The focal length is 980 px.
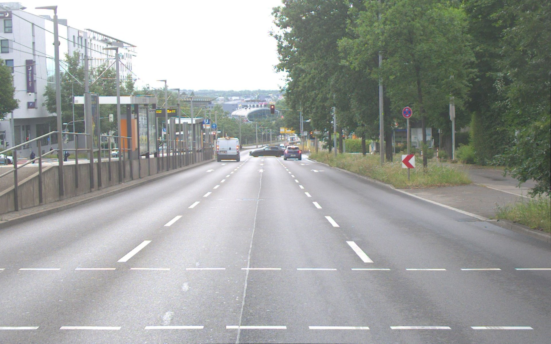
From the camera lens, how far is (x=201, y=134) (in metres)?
74.5

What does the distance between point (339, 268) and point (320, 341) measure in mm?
4871

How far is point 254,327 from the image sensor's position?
859 centimetres

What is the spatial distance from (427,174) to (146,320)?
2969 cm

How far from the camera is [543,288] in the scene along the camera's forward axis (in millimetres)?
10936

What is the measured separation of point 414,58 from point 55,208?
61.6 feet

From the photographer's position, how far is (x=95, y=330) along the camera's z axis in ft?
27.6

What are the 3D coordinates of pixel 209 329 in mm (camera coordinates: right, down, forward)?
(-550, 1361, 8380)

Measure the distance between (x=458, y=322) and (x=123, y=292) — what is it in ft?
12.2

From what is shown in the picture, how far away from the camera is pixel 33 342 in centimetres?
790

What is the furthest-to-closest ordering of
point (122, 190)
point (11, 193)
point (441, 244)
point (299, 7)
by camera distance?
point (299, 7), point (122, 190), point (11, 193), point (441, 244)

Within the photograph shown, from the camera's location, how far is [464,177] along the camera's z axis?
37444 mm

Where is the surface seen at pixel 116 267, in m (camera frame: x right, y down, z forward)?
(-2.03, 1.27, 12.75)

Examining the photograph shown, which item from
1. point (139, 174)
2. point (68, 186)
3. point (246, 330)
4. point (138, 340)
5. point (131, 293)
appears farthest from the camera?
point (139, 174)

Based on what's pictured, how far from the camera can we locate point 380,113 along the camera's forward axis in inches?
1920

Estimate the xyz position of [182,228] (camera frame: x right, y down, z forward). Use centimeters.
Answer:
(-172, 114, 1865)

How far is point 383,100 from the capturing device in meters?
49.4

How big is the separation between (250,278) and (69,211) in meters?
12.5

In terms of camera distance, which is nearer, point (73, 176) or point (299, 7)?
point (73, 176)

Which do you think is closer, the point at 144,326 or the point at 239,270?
the point at 144,326

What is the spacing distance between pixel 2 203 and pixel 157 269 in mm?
8747

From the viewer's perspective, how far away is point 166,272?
39.9 ft
